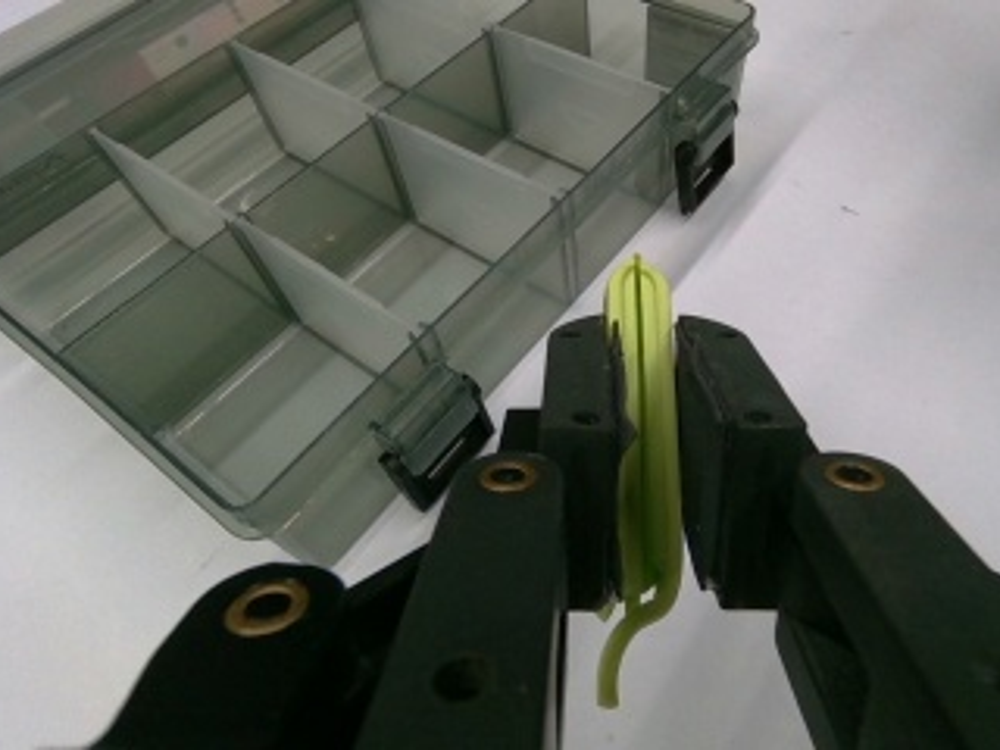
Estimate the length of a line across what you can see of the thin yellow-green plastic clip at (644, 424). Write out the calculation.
Actual span ≈ 5.0 cm
Endpoints: (640, 630), (648, 268)
Span in pixels = √((648 − 640)² + (630 − 268)²) = 362 px
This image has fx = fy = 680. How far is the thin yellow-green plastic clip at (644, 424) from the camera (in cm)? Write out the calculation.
Depth = focal length × actual span / span in pixels = 680 × 5.0 / 362 = 9.4 cm
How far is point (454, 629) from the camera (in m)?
0.053
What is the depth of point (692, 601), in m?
0.150
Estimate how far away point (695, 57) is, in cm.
22.3
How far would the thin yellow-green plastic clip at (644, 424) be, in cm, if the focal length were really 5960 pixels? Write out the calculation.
Depth = focal length × actual span / span in pixels = 5960 × 5.0 / 362 = 82.3 cm
